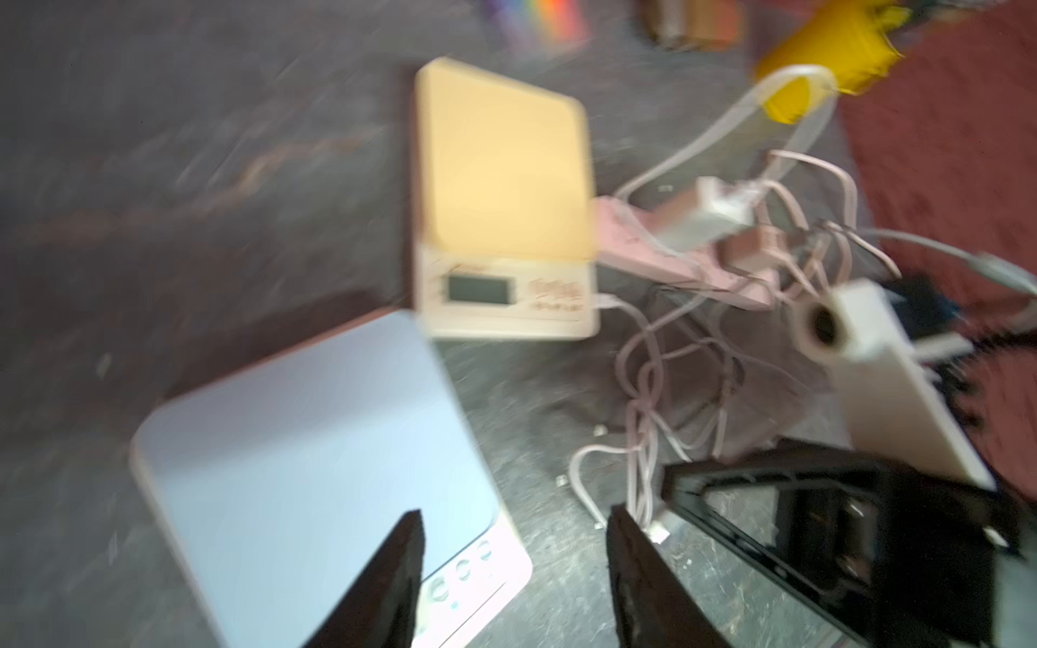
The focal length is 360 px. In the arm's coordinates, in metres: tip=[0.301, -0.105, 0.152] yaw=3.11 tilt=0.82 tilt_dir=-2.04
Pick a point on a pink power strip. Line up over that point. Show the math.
Pink power strip: at (624, 252)
Where the gripper would land: (427, 473)
Error right in the image ≈ 0.149 m
Error up in the image ≈ 0.148 m
Image right, in the arm's axes = (cos(yaw), sin(yaw)) = (cos(3.11), sin(3.11)) = (-1.000, 0.032)
Image up, in the arm's axes = (-sin(yaw), cos(yaw)) = (-0.032, -1.000)
Move = error right × image right + error up × image up = 0.149 × (-1.000, 0.032) + 0.148 × (-0.032, -1.000) = (-0.154, -0.143) m
Target = tip + move = (0.301, -0.105) + (-0.154, -0.143) = (0.147, -0.248) m
Length of the move = √((-0.154)² + (-0.143)²) = 0.210 m
Lined up before moving (within 0.02 m)? 0.210 ≥ 0.02, so no
